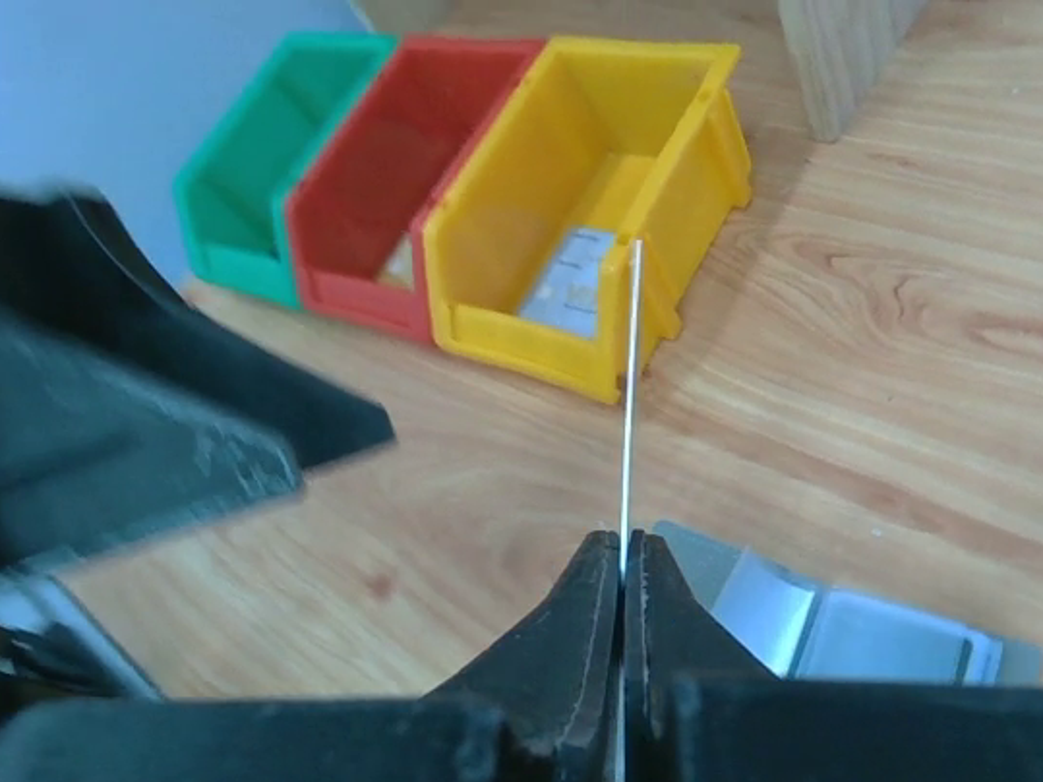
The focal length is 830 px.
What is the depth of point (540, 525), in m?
0.413
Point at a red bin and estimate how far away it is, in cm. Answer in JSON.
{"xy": [409, 134], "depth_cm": 53.2}
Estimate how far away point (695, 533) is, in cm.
34.3
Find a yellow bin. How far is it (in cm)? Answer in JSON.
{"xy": [608, 155], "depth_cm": 50.1}
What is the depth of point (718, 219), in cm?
44.8
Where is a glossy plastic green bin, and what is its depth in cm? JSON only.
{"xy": [262, 146], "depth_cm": 57.6}
